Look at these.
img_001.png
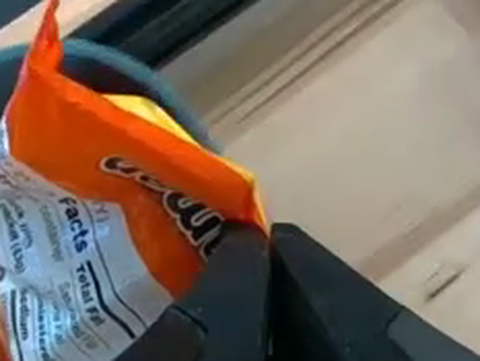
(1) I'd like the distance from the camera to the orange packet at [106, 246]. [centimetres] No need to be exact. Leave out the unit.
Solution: 12
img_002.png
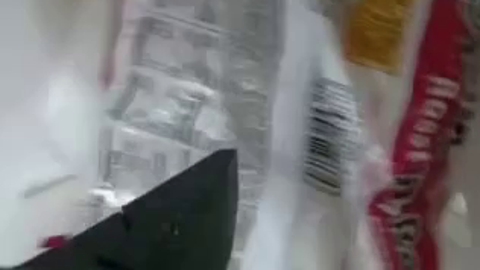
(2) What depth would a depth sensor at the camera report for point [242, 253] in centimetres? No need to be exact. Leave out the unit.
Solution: 11
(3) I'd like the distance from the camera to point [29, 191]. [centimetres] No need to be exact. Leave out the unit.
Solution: 19
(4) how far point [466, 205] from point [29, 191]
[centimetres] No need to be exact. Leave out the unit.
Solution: 15
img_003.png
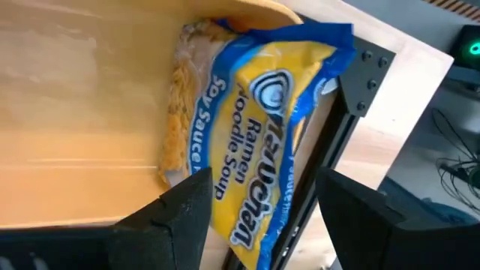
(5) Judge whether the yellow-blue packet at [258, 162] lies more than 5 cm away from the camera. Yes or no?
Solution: Yes.
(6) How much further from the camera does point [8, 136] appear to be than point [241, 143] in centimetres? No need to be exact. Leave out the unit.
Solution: 4
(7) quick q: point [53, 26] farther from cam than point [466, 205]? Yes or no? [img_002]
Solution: Yes.
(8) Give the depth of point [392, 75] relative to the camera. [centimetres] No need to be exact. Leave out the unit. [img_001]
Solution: 21
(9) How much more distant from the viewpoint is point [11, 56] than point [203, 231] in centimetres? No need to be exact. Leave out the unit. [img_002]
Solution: 10
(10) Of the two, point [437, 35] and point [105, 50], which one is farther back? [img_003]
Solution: point [437, 35]
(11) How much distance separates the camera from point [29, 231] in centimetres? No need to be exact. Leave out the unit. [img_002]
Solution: 20
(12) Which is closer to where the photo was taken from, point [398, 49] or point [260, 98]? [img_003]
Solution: point [260, 98]
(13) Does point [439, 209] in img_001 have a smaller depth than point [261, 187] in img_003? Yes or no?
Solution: No.
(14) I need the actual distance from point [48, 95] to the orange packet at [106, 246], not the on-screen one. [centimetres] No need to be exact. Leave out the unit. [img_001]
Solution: 3
